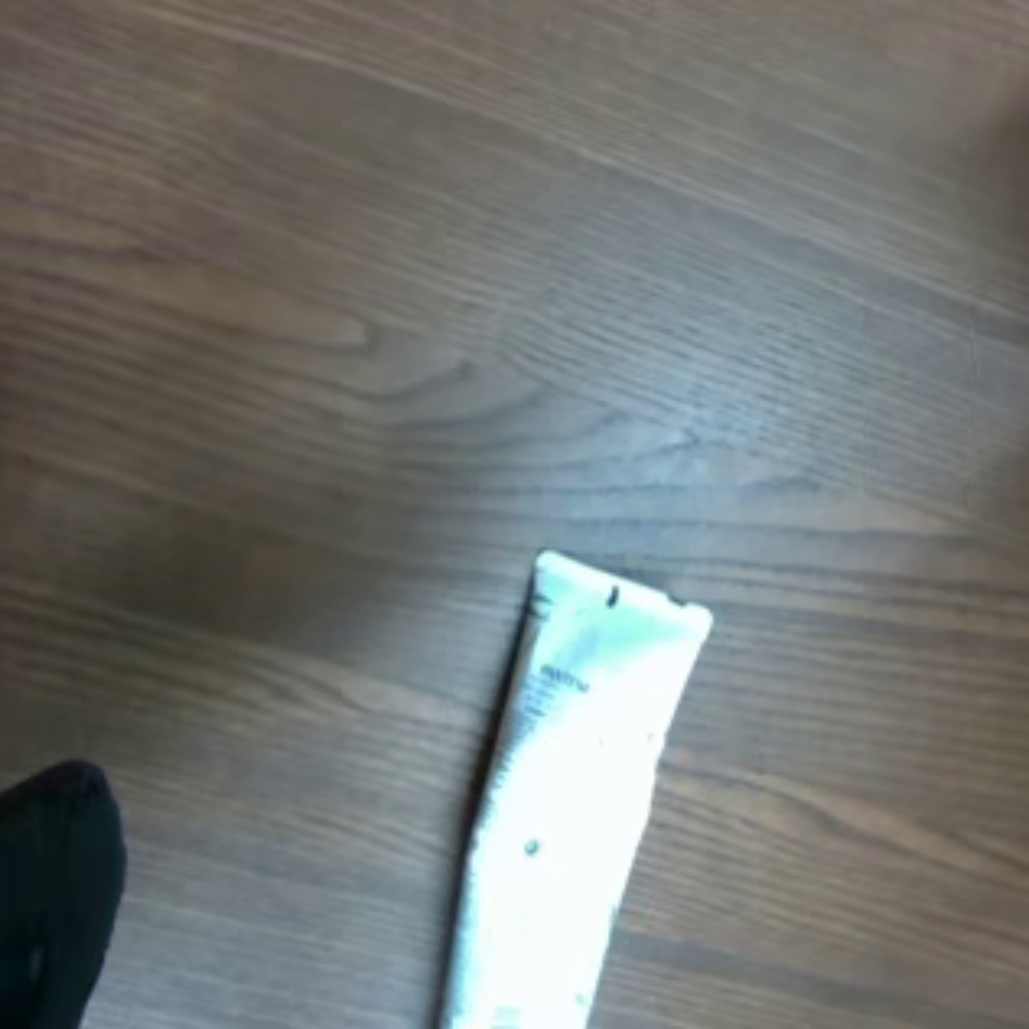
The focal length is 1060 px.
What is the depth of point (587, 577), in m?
0.402
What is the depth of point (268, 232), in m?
0.379
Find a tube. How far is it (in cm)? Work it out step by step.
Pixel: (613, 639)
Opposite edges: (486, 788), (644, 825)
Apparent size = sqrt((644 - 486)^2 + (825 - 788)^2) = 162 px
Physical size: about 6.0 cm
Distance = focal length * physical size / apparent size = 1060 * 6.0 / 162 = 39.3 cm
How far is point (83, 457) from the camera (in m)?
0.365
